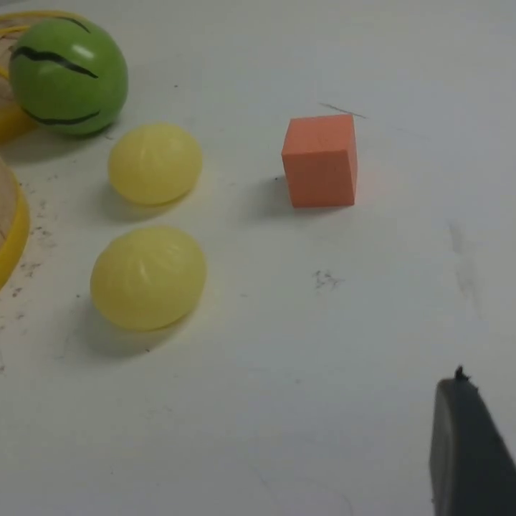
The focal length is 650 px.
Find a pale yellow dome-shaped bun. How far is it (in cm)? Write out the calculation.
Location: (149, 267)
Endpoints: (91, 278), (205, 278)
Span in the image = 205 - 91 = 114 px
Real span ≈ 5.2 cm
Distance = focal length · real span / span in the image = 650 · 5.2 / 114 = 29.6 cm
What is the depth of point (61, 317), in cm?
32.8
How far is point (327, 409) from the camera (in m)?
0.26
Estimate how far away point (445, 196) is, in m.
0.34
